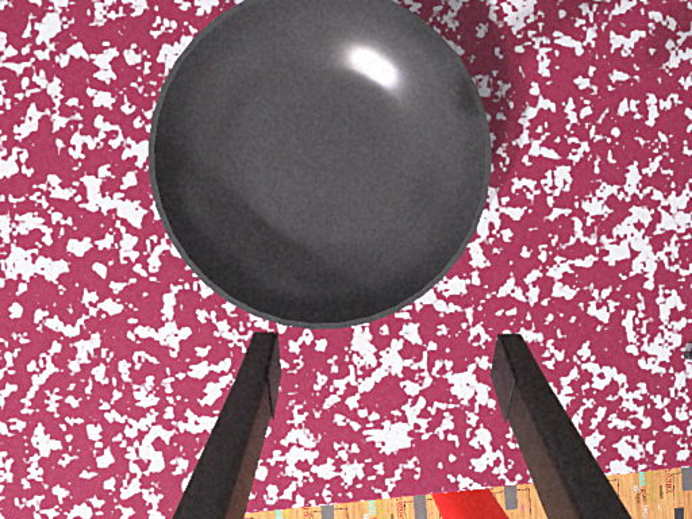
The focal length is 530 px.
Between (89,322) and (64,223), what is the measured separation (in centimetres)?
5.6

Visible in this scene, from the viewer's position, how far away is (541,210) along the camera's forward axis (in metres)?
0.31

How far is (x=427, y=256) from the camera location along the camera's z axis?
278 mm

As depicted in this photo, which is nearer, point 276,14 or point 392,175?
point 276,14

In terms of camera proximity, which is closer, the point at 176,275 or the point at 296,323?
the point at 296,323

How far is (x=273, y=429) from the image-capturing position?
0.994ft

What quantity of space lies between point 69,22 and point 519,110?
25.3cm

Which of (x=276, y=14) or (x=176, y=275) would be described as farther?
(x=176, y=275)

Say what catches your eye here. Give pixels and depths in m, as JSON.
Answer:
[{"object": "bowl", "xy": [319, 158], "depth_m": 0.294}]

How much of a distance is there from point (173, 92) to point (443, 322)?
18.9cm

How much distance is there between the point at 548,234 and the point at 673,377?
115mm

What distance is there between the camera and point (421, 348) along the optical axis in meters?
0.30

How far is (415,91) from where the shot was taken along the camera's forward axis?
284 millimetres

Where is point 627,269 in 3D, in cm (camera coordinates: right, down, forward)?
(16.5, 0.6, 31.0)

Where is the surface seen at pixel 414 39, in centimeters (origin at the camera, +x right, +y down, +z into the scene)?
(3.5, -11.1, 26.8)

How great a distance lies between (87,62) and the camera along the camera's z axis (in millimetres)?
289

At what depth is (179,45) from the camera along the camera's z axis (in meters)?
0.29

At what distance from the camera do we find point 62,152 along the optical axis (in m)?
0.29
